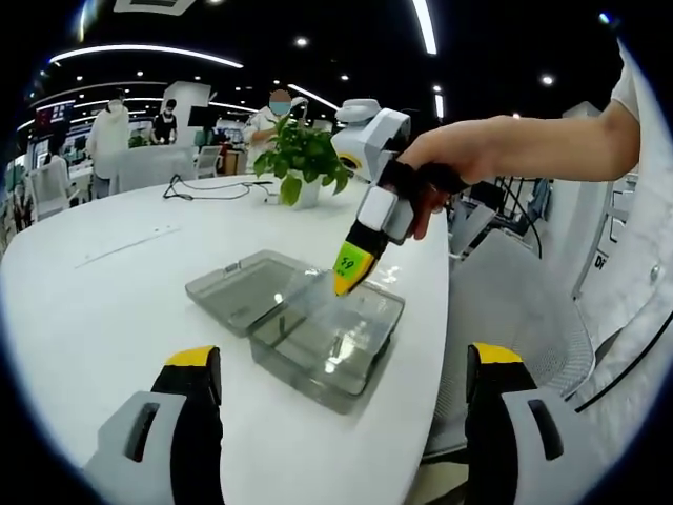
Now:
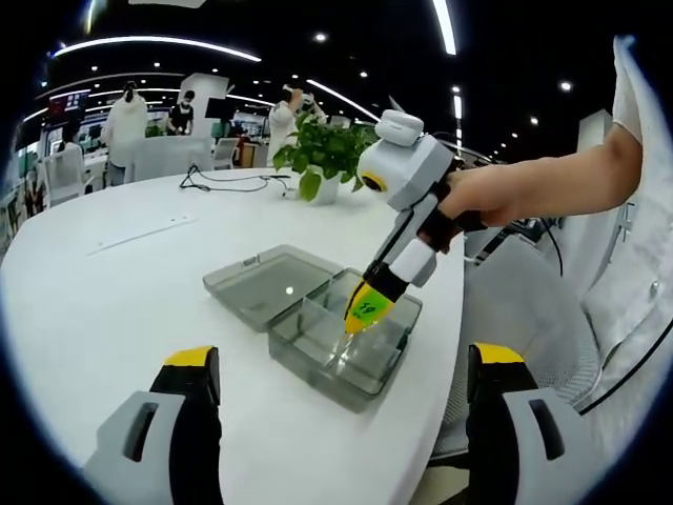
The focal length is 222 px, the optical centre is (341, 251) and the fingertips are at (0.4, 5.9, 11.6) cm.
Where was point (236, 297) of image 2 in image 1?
[218, 303]
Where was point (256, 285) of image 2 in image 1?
[237, 291]
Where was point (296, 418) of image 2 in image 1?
[281, 421]
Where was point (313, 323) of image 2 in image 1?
[295, 326]
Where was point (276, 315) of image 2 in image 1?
[256, 319]
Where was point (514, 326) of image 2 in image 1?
[503, 320]
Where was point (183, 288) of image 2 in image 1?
[167, 297]
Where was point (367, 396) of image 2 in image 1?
[350, 396]
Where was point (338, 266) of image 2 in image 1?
[318, 269]
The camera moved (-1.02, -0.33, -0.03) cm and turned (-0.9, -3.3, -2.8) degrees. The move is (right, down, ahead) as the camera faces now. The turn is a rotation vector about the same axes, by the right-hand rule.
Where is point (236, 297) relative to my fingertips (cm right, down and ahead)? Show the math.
In image 1: (218, 303)
Lens distortion: too large to triangulate
Depth ≈ 22.6 cm
Right of the camera ≈ -11.9 cm
Down from the camera ≈ 5.2 cm
From the fingertips = (right, down, depth) − fingertips = (-11.9, 5.2, 22.6) − (0.4, 5.9, 11.6) = (-12.3, -0.7, 11.0) cm
Between the fingers? no
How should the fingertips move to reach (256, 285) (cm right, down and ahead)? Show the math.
In image 1: (237, 291)
Lens distortion: small
Corrected for the turn = (237, 291) rotated by (0.9, 3.3, 2.8) degrees = (251, 282)
Disparity in x = 251 − 256 = -5 px, too small to triangulate
Depth ≈ 25.9 cm
Right of the camera ≈ -10.6 cm
Down from the camera ≈ 4.2 cm
From the fingertips = (right, down, depth) − fingertips = (-10.6, 4.2, 25.9) − (0.4, 5.9, 11.6) = (-11.0, -1.7, 14.3) cm
Between the fingers? no
